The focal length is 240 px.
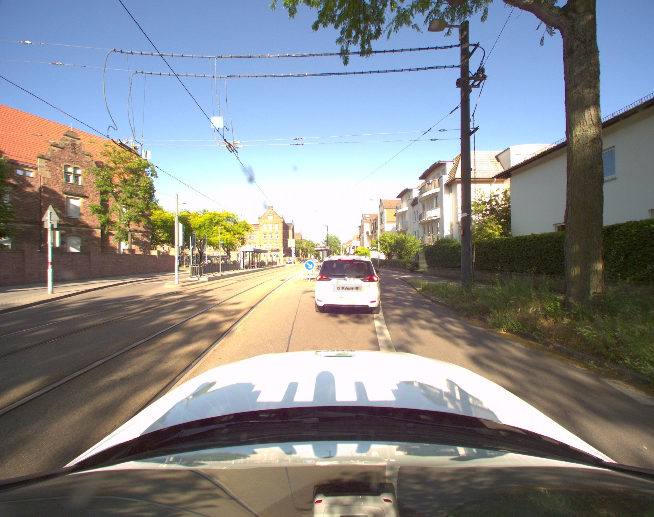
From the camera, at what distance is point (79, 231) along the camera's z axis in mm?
31046

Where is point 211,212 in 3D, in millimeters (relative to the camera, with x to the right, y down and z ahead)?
(-25633, -9373, 52369)

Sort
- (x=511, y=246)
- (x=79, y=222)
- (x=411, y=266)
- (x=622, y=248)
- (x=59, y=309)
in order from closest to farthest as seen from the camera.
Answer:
1. (x=622, y=248)
2. (x=59, y=309)
3. (x=511, y=246)
4. (x=411, y=266)
5. (x=79, y=222)

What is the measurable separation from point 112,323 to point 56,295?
8136 mm

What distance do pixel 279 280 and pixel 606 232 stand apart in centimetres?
1601

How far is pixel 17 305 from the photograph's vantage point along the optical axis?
8.59 meters

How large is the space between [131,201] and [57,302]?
1021 inches

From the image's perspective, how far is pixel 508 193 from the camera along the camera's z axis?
62.9 ft

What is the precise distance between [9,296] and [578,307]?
1923 cm

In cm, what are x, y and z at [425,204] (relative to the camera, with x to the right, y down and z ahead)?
(1120, -622, 2915)

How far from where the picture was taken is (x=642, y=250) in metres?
6.13

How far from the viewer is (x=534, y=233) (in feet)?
31.8

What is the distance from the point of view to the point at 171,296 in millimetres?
10900

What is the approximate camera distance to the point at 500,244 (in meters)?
11.2

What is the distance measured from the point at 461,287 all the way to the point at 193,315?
8.65 meters

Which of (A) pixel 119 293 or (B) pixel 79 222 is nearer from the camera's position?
(A) pixel 119 293

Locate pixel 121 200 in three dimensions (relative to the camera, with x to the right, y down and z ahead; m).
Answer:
(-27.11, -7.15, 31.60)

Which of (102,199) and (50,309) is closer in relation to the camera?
(50,309)

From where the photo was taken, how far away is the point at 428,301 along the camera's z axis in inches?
354

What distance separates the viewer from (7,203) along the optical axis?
1601cm

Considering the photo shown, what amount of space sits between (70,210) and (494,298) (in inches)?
1756

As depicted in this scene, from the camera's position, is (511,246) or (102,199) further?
(102,199)

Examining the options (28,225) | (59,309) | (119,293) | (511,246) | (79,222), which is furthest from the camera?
(79,222)
